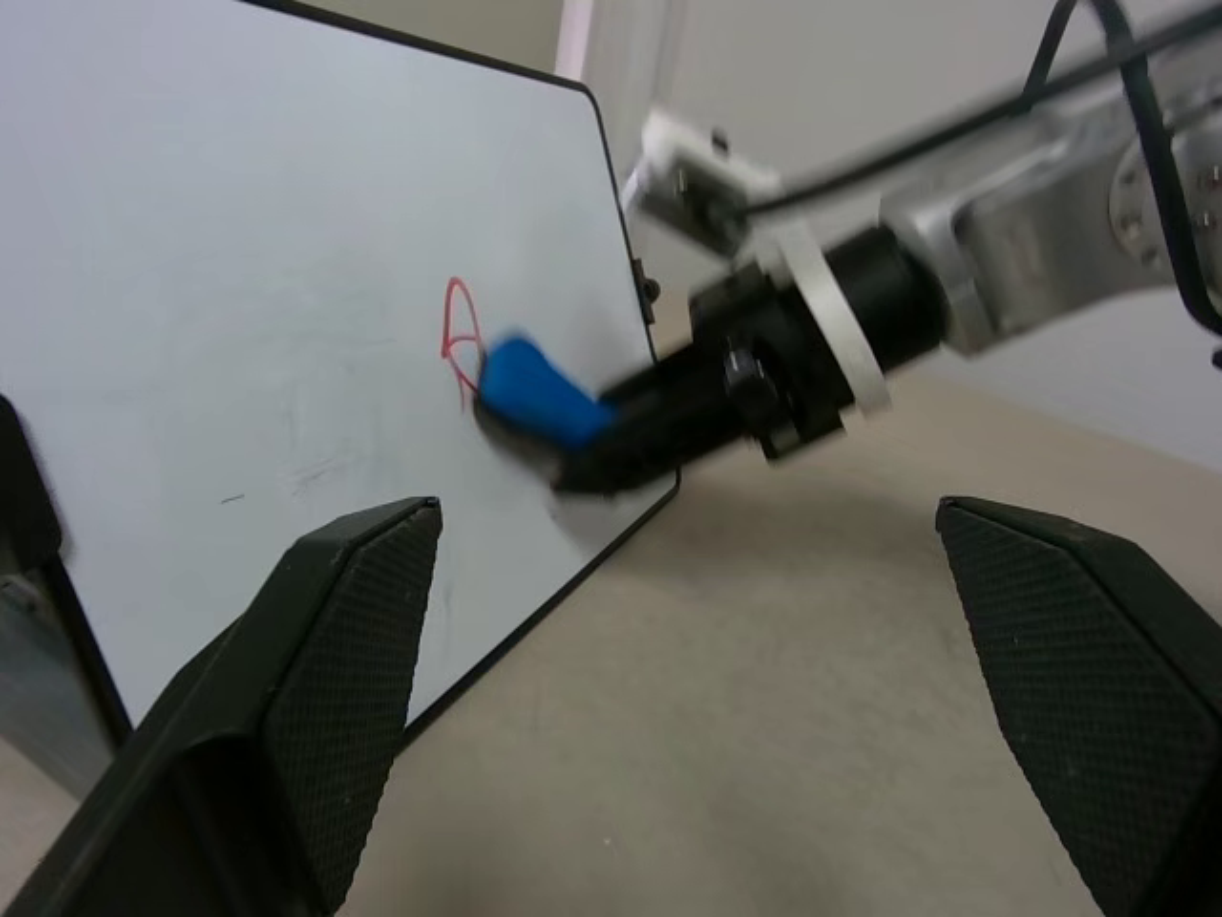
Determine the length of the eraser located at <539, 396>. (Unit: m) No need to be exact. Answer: 0.05
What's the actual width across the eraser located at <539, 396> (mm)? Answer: 25
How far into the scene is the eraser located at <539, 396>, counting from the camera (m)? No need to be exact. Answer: 0.25
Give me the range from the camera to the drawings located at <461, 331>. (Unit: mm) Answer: 246
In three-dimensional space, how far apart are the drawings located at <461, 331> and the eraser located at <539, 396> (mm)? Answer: 33
